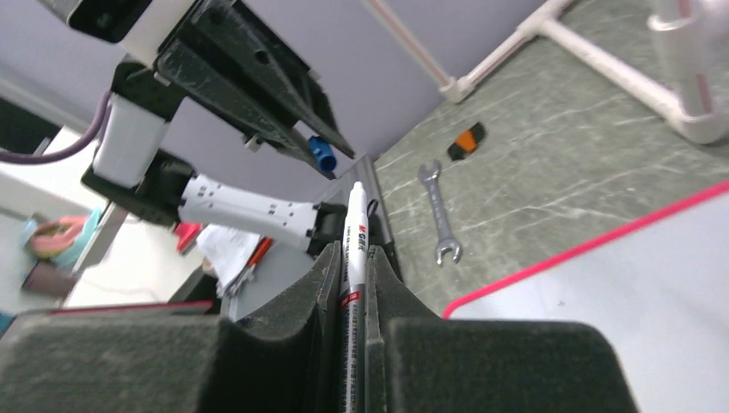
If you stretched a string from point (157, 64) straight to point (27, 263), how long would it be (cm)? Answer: 321.6 cm
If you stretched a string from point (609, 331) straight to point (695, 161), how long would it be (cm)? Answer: 27.3 cm
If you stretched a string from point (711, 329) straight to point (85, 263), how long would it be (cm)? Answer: 114.0 cm
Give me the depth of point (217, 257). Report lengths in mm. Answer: 1128 mm
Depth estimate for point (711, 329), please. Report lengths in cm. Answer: 21.5 cm
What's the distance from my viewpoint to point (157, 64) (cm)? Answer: 22.6 cm
